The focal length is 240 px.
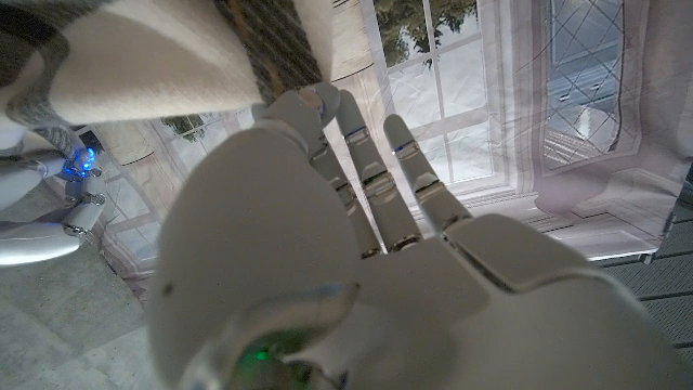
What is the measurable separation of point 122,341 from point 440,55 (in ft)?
4.201

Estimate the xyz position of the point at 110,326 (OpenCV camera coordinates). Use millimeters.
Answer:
(-808, 406, 845)

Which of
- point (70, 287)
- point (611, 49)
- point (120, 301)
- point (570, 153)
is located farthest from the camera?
point (120, 301)

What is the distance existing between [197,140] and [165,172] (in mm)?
143

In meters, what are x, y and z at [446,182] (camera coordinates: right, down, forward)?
(0.240, -0.038, 0.549)

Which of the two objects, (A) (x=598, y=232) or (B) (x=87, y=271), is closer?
(A) (x=598, y=232)

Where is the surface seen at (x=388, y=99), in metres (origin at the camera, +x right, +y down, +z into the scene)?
(0.096, -0.190, 0.491)

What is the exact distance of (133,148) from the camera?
24.20 inches

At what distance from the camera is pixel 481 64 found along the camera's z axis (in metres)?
0.447

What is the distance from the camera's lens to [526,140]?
19.38 inches

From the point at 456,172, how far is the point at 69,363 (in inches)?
47.54

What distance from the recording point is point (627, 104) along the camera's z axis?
0.445 m

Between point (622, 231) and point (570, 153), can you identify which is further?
point (622, 231)

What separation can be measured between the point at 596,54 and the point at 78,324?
1.454 m

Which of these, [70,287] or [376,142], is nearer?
[376,142]

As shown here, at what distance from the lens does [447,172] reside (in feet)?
1.766

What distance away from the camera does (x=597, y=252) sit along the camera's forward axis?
57.2cm

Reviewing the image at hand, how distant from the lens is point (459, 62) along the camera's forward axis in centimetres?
44.9

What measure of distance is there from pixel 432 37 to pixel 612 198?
19.88 inches

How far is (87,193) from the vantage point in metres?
0.306

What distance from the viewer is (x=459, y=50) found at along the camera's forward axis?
0.442 meters

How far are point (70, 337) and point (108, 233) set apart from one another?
1.012ft

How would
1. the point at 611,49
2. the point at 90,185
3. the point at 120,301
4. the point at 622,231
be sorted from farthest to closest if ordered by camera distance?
the point at 120,301 → the point at 622,231 → the point at 611,49 → the point at 90,185
